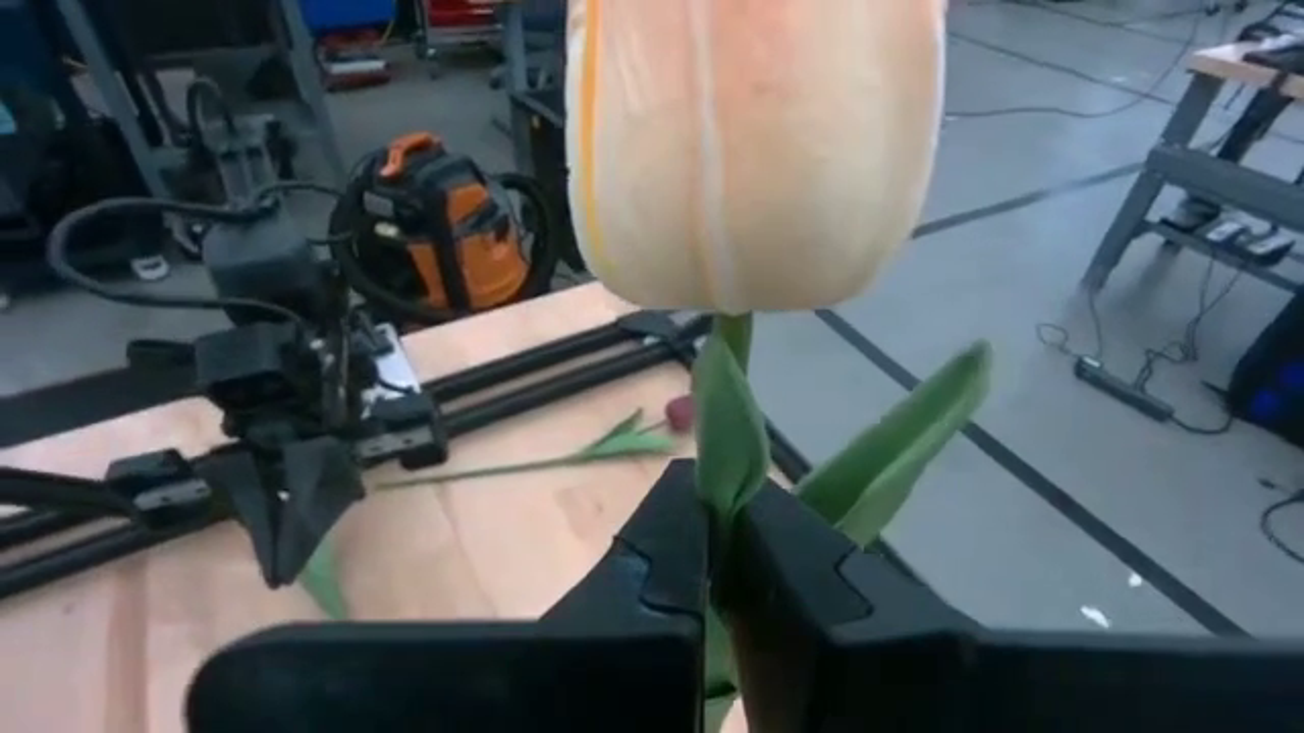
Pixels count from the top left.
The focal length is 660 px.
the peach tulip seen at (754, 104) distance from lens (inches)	3
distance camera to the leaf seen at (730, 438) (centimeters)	9
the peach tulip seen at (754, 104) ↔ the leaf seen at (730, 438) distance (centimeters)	4
